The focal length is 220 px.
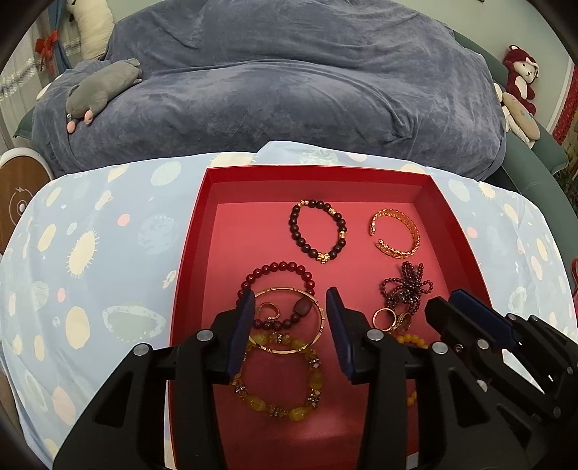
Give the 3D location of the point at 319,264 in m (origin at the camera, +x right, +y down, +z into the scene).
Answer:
(0.026, 0.026, 0.196)

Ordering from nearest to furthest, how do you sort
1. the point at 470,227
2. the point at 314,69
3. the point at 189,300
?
the point at 189,300, the point at 470,227, the point at 314,69

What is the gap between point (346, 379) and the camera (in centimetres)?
13.9

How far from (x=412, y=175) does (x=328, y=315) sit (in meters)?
0.186

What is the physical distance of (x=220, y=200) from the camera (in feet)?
0.740

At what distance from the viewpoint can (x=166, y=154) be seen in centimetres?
64.6

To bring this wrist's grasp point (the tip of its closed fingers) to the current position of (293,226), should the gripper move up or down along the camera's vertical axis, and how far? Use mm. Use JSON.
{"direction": "up", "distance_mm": 43}

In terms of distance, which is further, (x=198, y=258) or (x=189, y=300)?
(x=198, y=258)

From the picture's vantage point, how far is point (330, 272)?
192mm

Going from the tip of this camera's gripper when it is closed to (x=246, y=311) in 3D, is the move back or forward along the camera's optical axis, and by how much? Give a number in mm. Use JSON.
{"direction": "back", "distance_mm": 31}

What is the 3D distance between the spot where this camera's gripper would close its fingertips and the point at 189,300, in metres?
0.073

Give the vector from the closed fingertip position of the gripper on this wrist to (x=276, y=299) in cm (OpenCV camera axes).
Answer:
(-1.0, 1.7, 4.5)

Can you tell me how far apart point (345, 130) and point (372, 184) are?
50.9 centimetres

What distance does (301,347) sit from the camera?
15.0 centimetres

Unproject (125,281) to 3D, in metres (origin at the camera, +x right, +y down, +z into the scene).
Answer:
(-0.162, 0.046, 0.172)

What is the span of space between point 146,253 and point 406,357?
0.228m

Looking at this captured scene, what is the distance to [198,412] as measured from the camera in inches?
1.62

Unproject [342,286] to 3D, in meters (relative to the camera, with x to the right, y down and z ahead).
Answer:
(0.046, 0.044, 0.185)

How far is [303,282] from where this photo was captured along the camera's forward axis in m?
0.185

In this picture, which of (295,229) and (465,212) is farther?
(465,212)

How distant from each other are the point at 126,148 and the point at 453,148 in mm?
1221

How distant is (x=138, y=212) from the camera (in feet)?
0.726

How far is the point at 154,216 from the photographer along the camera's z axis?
0.219 m

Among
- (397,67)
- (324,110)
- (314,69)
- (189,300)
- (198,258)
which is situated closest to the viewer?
(189,300)

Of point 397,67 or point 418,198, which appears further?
point 397,67

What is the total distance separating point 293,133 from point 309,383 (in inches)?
25.81

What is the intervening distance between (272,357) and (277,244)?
0.330ft
